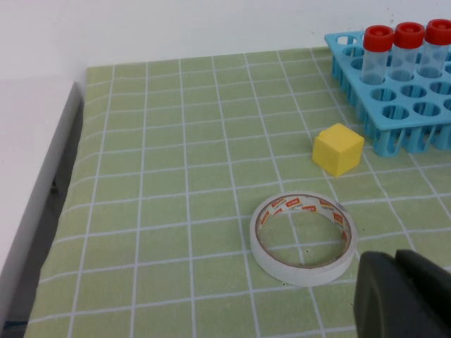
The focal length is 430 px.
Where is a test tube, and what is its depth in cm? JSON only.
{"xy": [378, 39], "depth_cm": 45.8}
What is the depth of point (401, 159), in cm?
48.3
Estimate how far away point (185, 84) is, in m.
0.633
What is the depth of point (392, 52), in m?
0.494
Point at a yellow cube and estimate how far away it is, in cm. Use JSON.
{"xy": [339, 146], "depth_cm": 44.8}
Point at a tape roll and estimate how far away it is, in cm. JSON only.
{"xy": [320, 274], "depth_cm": 35.9}
